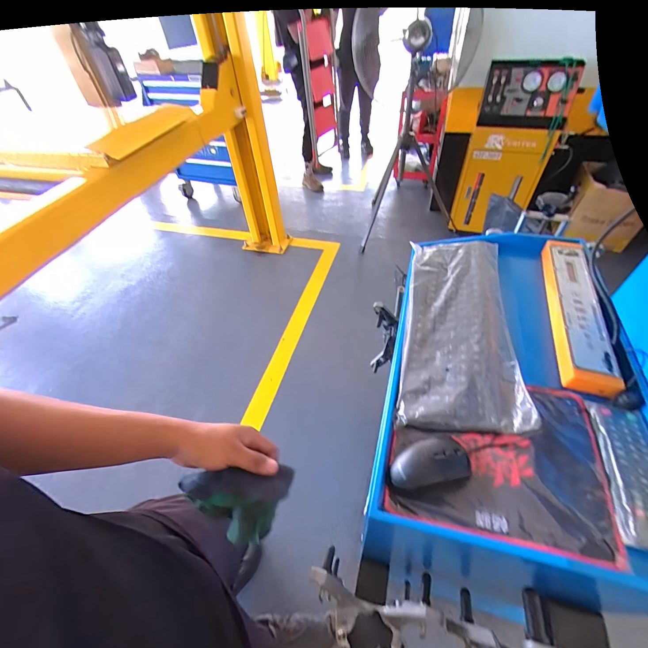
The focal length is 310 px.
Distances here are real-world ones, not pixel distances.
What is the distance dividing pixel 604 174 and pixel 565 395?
7.890ft

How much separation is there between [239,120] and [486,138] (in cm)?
146.6

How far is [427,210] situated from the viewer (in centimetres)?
262.3

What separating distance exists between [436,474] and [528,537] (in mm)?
111

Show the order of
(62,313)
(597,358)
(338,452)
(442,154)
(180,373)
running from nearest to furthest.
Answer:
(597,358) → (338,452) → (180,373) → (62,313) → (442,154)

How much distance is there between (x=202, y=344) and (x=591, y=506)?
1.849m

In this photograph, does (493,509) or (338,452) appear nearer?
(493,509)

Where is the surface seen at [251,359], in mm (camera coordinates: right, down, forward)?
(-430, 210, 1850)

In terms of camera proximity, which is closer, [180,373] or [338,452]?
[338,452]

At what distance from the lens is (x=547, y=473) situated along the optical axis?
1.285ft

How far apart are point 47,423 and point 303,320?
1554 mm

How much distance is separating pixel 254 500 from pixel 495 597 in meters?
0.521

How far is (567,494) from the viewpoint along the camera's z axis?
37.5cm

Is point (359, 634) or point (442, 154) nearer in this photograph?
point (359, 634)

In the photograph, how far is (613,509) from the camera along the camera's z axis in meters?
0.355

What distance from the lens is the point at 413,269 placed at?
665mm

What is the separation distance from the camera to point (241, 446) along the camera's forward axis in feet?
1.300

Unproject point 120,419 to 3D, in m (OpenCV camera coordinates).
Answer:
(-0.238, 0.112, 0.366)

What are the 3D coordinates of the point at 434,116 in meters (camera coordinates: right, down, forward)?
(0.813, -1.526, 2.308)

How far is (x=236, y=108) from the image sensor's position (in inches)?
69.60

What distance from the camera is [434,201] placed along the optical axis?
259.8 centimetres

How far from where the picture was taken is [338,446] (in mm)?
1572

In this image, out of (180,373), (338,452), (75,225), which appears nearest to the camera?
(75,225)
